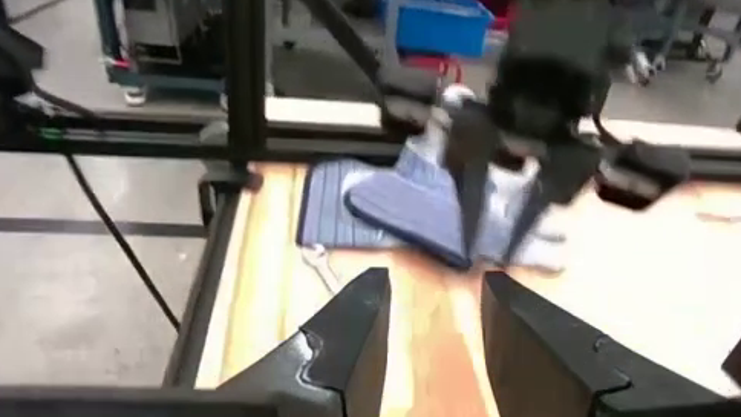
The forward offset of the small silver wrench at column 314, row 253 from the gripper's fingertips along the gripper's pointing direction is 29 cm.
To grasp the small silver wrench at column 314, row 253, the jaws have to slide left.
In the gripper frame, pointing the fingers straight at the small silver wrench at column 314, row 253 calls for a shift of 8 cm left and 14 cm down.
